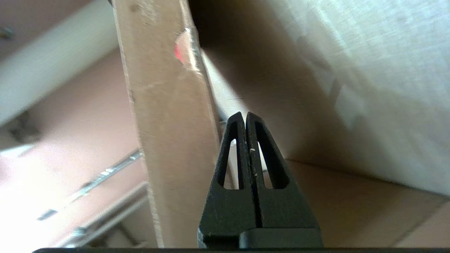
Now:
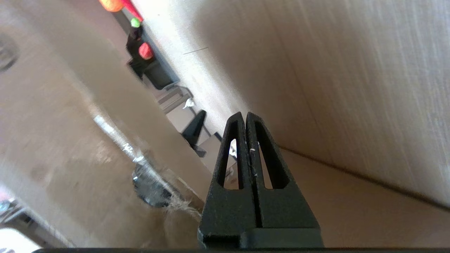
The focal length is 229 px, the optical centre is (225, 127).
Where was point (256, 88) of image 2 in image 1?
[290, 140]
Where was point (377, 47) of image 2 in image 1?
[395, 128]
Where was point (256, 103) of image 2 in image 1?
[293, 154]
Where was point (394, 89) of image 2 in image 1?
[426, 172]
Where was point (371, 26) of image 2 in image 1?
[384, 108]
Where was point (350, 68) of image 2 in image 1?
[374, 142]
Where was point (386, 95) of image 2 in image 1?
[418, 176]
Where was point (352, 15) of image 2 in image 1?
[363, 96]
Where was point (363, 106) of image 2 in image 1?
[396, 180]
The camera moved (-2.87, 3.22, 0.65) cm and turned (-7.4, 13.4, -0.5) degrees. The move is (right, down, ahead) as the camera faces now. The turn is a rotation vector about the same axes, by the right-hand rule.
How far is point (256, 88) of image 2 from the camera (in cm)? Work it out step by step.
Match in image 1: (290, 140)
Lens distortion: small
Corrected for the turn = (290, 140) rotated by (7.4, -13.4, 0.5) degrees = (235, 111)
Shift in y = 111 - 88 = 23 px
Pixels from centre = 111 - 127 = -16 px
Depth = (focal length × move down - pixels from centre × move ahead) / shift = (229 × 3.22 - (-16) × 0.65) / 23 = (737.38 - (-10.4)) / 23 = 747.78 / 23 = 32.5 cm
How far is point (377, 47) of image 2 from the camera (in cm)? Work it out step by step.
Match in image 1: (395, 128)
Lens distortion: small
Corrected for the turn = (395, 128) rotated by (7.4, -13.4, 0.5) degrees = (324, 101)
Shift in y = 101 - 47 = 54 px
Pixels from centre = 101 - 127 = -26 px
Depth = (focal length × move down - pixels from centre × move ahead) / shift = (229 × 3.22 - (-26) × 0.65) / 54 = (737.38 - (-16.9)) / 54 = 754.28 / 54 = 14.0 cm
